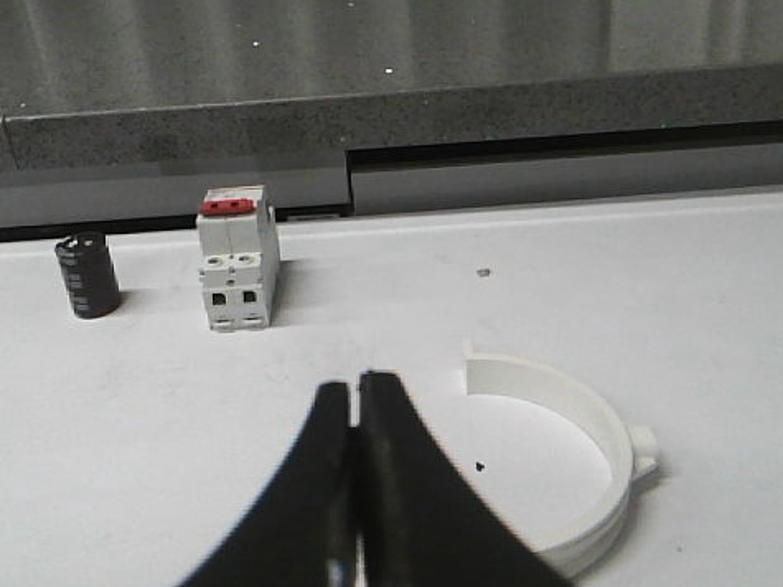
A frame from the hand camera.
Which way, and how far, should the hand shift sideways to be centered on the small dark cylinder at (83,254)?
left by 6.4 in

How far forward until the jaws are level with the small dark cylinder at (83,254)?
13.5 in

